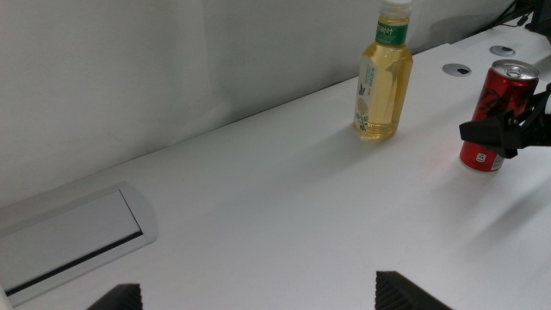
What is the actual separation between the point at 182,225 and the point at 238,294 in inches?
4.35

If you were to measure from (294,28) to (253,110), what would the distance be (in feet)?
0.479

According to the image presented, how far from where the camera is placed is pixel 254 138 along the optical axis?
0.549 m

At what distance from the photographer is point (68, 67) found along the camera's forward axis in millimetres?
433

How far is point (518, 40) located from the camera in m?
0.864

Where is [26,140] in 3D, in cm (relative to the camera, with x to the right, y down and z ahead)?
(-29.1, -1.9, 45.0)

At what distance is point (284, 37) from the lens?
0.608 m

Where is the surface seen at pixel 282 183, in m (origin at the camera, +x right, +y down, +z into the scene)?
(0.004, 0.033, 0.489)

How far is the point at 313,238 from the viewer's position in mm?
429

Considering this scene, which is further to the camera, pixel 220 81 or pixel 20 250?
pixel 220 81

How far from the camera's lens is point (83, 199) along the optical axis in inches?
19.12

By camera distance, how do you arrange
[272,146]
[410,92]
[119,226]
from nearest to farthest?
[119,226] < [272,146] < [410,92]

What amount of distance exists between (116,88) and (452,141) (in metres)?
0.441

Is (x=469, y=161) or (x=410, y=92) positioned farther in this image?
(x=410, y=92)

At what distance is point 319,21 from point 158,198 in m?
0.380

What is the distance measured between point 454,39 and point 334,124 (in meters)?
0.528

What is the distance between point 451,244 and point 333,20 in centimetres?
41.0

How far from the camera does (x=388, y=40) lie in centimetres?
48.6

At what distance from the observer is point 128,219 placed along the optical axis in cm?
46.0

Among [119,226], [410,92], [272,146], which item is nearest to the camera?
[119,226]

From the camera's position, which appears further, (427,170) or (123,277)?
(427,170)

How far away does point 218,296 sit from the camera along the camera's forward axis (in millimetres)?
387

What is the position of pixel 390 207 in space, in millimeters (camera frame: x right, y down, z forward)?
(129, 59, 455)
